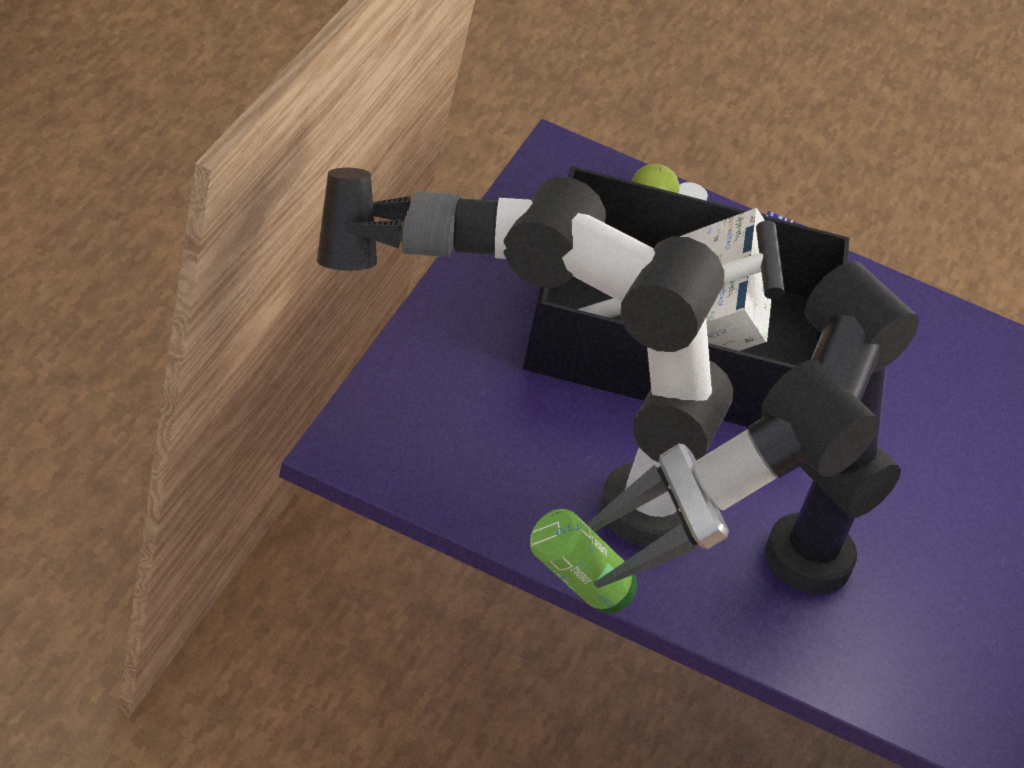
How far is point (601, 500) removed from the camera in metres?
2.963

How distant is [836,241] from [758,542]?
1.686 ft

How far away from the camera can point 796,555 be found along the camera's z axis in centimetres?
293.5

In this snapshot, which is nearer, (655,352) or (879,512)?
(655,352)

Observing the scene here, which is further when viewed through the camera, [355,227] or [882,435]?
[882,435]

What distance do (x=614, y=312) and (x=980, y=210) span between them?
167.4 cm

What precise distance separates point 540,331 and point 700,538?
25.07 inches

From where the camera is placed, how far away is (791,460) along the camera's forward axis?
8.238 feet

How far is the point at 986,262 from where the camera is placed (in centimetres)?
451.7

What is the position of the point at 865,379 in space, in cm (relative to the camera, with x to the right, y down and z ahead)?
(38.1, -0.5, 254.3)

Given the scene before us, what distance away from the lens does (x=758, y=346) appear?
3256 mm

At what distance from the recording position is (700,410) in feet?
9.198

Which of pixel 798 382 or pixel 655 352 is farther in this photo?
pixel 655 352

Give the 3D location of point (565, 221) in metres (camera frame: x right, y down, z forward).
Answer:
(0.064, -0.193, 2.807)

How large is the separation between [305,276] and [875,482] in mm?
869

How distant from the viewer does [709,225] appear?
3.259 meters

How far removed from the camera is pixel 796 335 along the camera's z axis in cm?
328.9

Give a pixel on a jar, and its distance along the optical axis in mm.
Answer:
(581, 560), 2532 mm
